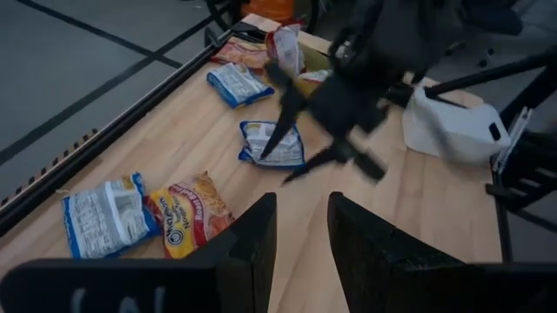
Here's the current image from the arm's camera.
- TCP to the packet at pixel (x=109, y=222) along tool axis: 23.6 centimetres
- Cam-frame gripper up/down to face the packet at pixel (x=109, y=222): down
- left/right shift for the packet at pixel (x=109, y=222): left 24.8 centimetres
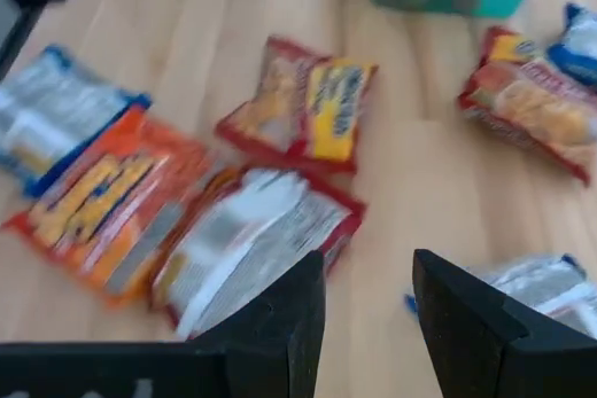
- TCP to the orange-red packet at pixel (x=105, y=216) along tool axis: 14.2 centimetres
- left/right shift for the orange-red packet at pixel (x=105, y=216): left 17.4 centimetres
